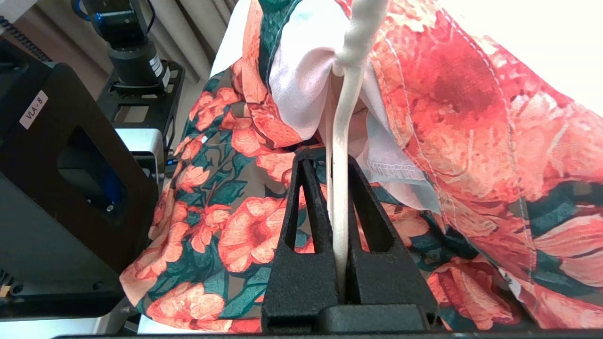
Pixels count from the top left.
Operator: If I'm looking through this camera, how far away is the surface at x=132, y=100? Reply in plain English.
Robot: Looking through the camera, the surface at x=132, y=100 is about 61.0 centimetres away.
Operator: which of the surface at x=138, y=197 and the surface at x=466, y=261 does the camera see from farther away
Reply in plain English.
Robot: Of the surface at x=138, y=197 and the surface at x=466, y=261, the one sitting further away is the surface at x=138, y=197.
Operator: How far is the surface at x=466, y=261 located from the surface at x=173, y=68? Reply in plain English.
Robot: The surface at x=466, y=261 and the surface at x=173, y=68 are 69.1 centimetres apart.
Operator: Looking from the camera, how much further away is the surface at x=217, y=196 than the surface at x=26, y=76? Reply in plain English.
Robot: Relative to the surface at x=26, y=76, the surface at x=217, y=196 is further back by 12.8 centimetres.
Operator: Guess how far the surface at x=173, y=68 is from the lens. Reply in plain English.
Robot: The picture puts the surface at x=173, y=68 at a depth of 69.3 centimetres.
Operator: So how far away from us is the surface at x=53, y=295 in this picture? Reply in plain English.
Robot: The depth at the surface at x=53, y=295 is 37.9 centimetres.
